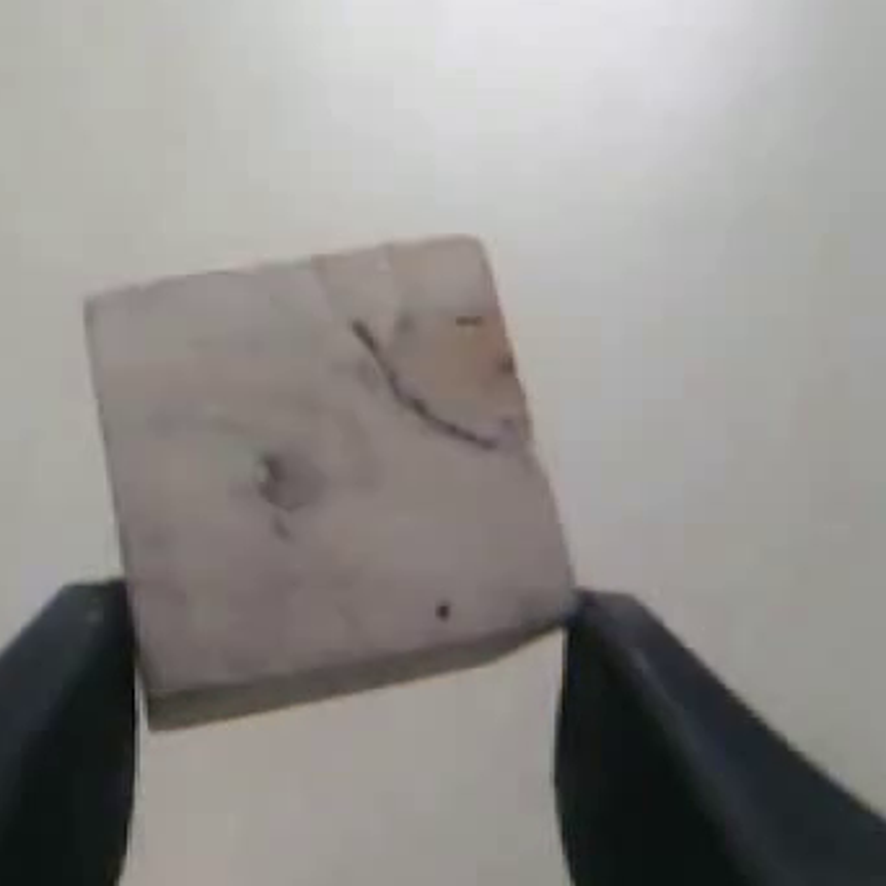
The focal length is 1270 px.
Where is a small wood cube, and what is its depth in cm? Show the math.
Position in the image: (338, 516)
Opposite edges: (118, 512), (531, 437)
Size in pixels = √((531 − 118)² + (512 − 437)²) = 420 px
Real size ≈ 3.8 cm
Distance from the camera = focal length × real size ÷ size in pixels = 1270 × 3.8 ÷ 420 = 11.5 cm
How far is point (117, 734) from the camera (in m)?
0.111
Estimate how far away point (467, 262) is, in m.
0.123
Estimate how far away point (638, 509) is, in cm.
47.1
